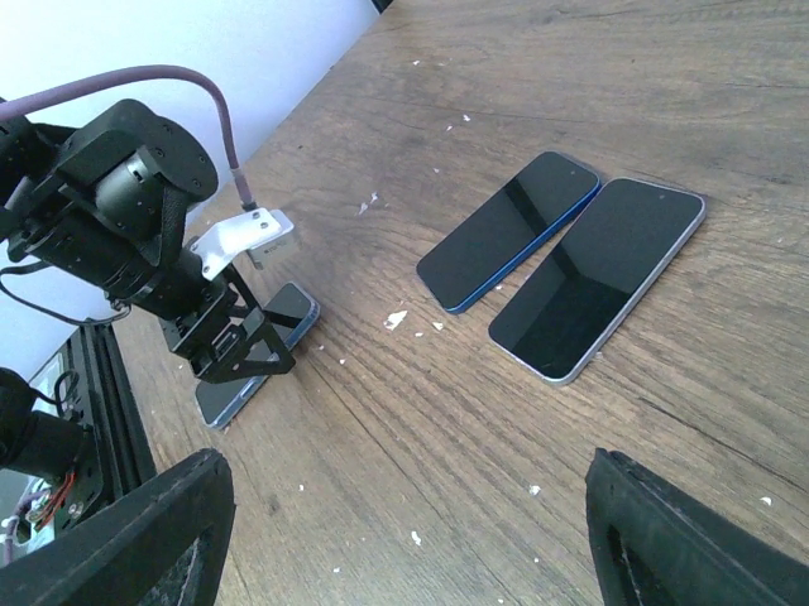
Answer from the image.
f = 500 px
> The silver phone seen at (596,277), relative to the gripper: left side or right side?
Right.
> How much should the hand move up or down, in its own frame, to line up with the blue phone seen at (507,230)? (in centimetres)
Down: 3.7 cm.
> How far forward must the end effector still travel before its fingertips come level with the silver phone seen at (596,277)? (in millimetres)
219 mm.
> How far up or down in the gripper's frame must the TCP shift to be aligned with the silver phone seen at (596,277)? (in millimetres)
Down: 46 mm.
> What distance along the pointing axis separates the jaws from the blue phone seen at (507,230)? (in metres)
0.293 m.
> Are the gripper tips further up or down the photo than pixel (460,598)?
Up.
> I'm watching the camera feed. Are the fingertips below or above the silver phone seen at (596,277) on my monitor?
Below.
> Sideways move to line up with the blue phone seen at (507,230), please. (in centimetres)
Right: 7.5 cm.
